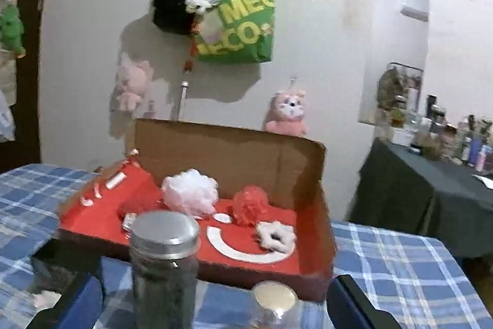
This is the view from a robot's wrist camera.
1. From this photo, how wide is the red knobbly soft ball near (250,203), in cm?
The red knobbly soft ball near (250,203) has a width of 6.1 centimetres.
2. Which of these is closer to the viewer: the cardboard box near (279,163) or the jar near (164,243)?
From the camera's viewpoint, the closer of the cardboard box near (279,163) and the jar near (164,243) is the jar.
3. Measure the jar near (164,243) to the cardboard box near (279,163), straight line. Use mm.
The real-world distance between the jar near (164,243) and the cardboard box near (279,163) is approximately 381 millimetres.
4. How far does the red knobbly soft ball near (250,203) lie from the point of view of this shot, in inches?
From the viewpoint of this photo, the red knobbly soft ball near (250,203) is 20.2 inches away.
